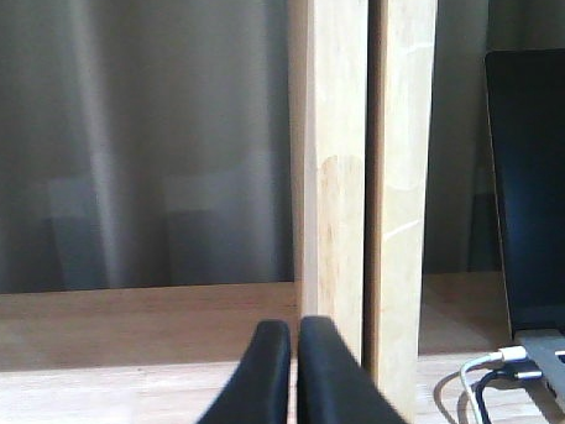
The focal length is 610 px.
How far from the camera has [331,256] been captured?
23.3 centimetres

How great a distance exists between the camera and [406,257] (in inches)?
9.48

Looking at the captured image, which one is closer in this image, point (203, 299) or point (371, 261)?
point (371, 261)

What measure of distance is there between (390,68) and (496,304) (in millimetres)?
359

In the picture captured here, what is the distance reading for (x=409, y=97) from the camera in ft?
0.717

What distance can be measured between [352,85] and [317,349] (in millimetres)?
134

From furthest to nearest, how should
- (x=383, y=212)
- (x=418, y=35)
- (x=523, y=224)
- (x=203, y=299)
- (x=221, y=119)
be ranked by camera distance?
(x=221, y=119)
(x=203, y=299)
(x=523, y=224)
(x=383, y=212)
(x=418, y=35)

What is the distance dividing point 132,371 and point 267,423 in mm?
389

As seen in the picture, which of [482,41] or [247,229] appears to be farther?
[247,229]

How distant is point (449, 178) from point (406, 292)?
0.370 m

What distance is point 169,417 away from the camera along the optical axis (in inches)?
15.54

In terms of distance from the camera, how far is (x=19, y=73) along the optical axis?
564 mm

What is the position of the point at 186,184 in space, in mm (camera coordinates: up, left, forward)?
(27, 95, 608)

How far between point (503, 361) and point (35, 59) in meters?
0.467

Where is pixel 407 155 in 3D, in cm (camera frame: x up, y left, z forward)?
(2.1, -4.6, 22.6)

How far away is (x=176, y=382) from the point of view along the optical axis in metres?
0.430

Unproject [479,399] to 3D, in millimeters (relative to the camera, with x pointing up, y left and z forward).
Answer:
(-116, -121, 380)

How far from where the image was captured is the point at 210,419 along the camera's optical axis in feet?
0.270

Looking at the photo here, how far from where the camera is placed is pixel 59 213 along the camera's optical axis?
60.8 cm

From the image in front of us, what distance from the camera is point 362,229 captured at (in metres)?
0.233

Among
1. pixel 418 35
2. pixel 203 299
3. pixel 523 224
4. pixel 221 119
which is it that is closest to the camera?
pixel 418 35

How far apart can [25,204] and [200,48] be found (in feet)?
0.751

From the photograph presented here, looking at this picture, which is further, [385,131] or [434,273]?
[434,273]
